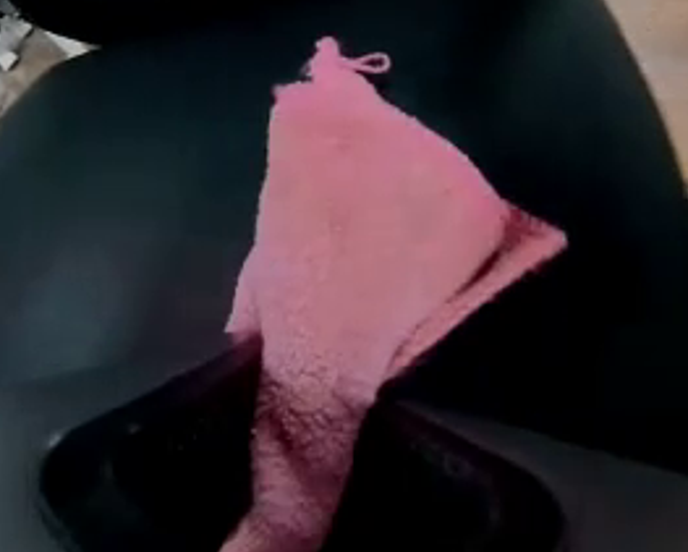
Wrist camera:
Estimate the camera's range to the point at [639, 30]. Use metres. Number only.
0.61
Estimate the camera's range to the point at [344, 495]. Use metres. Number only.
0.10
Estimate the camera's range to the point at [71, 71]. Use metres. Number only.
0.27
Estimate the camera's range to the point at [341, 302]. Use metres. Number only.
0.10
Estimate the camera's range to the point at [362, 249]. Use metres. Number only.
0.10
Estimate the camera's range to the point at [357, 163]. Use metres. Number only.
0.10
